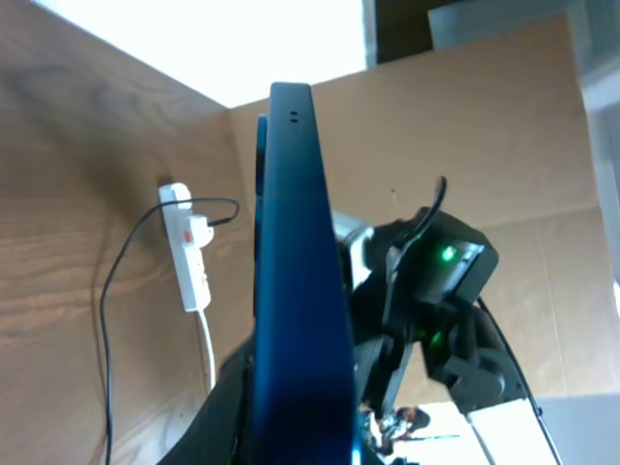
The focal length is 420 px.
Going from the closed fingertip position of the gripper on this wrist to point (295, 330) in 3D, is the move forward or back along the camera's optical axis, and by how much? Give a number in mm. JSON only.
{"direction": "back", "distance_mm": 30}

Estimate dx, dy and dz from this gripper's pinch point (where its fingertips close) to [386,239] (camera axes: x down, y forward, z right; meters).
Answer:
(-0.029, 0.181, 0.057)

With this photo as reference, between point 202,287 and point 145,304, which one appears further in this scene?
point 202,287

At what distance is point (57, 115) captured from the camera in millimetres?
453

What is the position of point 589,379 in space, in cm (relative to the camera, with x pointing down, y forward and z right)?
(31.2, 92.8, 59.2)

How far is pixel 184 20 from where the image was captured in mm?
585

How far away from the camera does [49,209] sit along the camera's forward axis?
1.370ft

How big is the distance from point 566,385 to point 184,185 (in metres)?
0.90

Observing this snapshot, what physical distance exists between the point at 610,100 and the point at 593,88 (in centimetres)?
53.2

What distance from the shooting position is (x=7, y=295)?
351 millimetres

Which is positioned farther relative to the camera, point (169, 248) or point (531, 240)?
point (531, 240)

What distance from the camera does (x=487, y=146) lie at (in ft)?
3.00

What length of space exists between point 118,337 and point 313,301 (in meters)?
0.49

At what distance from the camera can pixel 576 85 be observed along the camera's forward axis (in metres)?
0.86

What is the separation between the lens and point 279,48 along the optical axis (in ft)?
2.51

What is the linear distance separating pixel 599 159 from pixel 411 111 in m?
2.69

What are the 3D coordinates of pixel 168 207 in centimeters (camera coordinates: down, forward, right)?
(-3.9, 64.0, -22.1)

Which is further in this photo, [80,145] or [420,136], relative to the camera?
[420,136]

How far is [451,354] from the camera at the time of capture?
1.093 ft

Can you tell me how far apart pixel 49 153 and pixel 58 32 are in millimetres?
164

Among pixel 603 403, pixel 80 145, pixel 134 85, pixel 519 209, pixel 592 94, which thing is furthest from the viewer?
pixel 603 403

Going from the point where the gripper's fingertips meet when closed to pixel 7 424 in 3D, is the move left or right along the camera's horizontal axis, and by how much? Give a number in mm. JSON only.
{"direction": "left", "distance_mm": 245}

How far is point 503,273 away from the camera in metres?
0.94

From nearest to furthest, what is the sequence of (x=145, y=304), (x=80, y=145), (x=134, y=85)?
(x=80, y=145) → (x=145, y=304) → (x=134, y=85)

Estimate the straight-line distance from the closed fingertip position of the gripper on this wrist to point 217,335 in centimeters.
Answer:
70.1

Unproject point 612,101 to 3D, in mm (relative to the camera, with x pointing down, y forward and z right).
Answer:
(-785, 2625, 1804)

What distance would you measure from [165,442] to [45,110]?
17.26 inches
